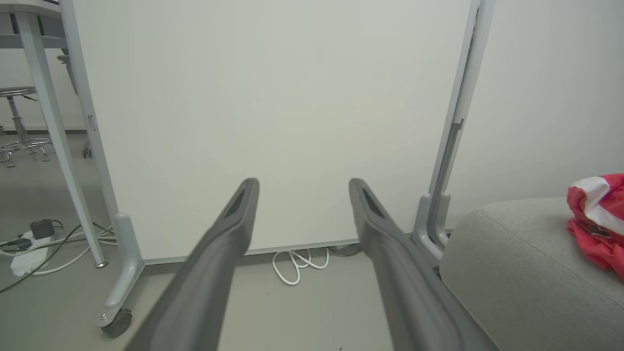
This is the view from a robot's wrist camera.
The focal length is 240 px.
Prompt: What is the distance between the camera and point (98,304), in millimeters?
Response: It's about 647 mm away.

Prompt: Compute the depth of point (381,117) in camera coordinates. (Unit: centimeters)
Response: Roughly 69.9 cm from the viewpoint.

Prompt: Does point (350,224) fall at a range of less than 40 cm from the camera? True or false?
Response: false

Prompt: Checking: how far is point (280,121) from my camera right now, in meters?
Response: The depth is 0.644 m.

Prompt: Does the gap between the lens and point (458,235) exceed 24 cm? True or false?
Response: true

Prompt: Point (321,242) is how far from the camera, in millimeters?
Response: The camera is 825 mm from point (321,242).

